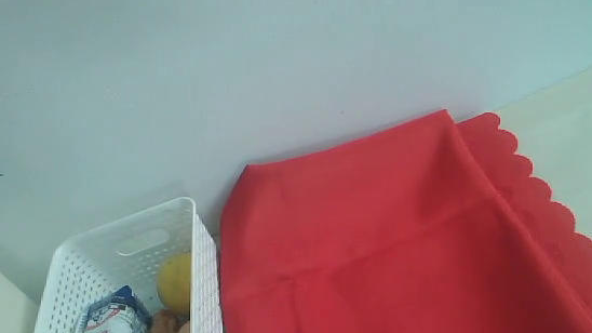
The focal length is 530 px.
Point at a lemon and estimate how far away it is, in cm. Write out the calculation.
Position in the image: (174, 281)
Endpoints: (173, 256), (173, 310)
Span in pixels = 310 - 256 = 54 px
Physical span ≈ 5.0 cm
Depth = focal length · physical span / span in pixels = 530 · 5.0 / 54 = 49.1 cm
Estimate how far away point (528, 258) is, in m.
0.424
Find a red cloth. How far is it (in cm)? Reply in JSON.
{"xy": [412, 240], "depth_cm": 49.0}
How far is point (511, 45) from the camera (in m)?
0.530
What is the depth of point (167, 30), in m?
0.428
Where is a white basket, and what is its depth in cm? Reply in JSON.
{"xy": [123, 252], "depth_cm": 53.1}
